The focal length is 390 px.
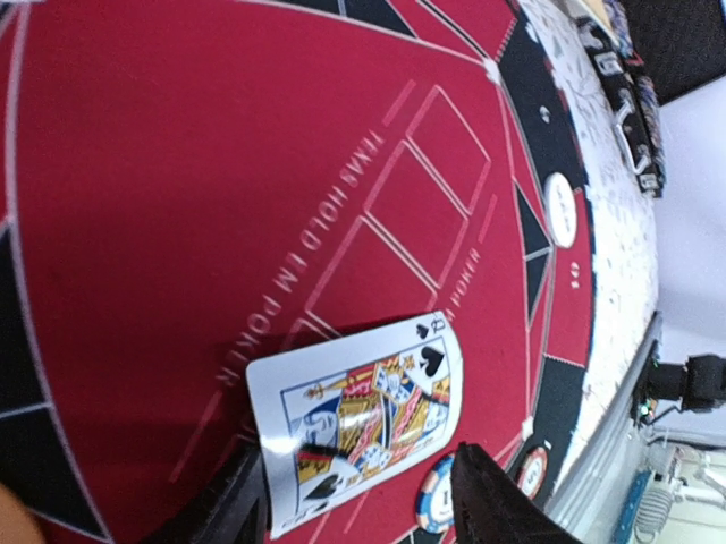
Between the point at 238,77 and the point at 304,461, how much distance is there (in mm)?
107

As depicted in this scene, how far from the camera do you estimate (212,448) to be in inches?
3.50

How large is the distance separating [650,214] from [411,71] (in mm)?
620

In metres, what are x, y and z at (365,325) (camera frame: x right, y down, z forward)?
(0.002, 0.019, 0.122)

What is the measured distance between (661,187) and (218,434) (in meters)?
0.62

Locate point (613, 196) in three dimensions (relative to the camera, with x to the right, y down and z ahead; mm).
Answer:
(265, -74, 341)

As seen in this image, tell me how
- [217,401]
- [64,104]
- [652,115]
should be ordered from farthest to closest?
[652,115] → [217,401] → [64,104]

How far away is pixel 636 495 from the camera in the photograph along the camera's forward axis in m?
0.54

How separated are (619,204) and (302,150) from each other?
399mm

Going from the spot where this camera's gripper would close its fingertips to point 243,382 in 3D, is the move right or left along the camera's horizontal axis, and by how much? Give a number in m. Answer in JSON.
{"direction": "left", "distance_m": 0.031}

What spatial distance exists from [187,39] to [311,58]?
40mm

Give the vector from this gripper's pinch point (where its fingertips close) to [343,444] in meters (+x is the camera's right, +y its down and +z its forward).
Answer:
(-0.005, 0.000, 0.011)

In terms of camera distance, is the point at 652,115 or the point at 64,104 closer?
the point at 64,104

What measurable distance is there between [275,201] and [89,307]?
2.19 inches

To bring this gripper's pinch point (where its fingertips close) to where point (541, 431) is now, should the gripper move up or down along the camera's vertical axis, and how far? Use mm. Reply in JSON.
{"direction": "down", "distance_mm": 53}

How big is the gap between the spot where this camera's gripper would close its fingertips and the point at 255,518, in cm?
3.2

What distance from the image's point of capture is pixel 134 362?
7.8 cm

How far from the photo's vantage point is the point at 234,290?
95 mm

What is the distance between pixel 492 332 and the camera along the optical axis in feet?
0.56

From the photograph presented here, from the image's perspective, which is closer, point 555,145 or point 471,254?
point 471,254

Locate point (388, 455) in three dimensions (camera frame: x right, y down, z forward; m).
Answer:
(0.009, 0.062, 0.117)

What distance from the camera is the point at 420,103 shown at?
0.14 meters

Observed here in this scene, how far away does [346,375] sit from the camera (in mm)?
107

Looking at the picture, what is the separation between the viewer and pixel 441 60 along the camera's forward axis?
151 mm

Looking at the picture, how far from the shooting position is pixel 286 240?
10.5 cm

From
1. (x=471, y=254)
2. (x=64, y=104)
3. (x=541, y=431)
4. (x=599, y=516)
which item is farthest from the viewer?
(x=599, y=516)

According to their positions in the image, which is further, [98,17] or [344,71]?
[344,71]
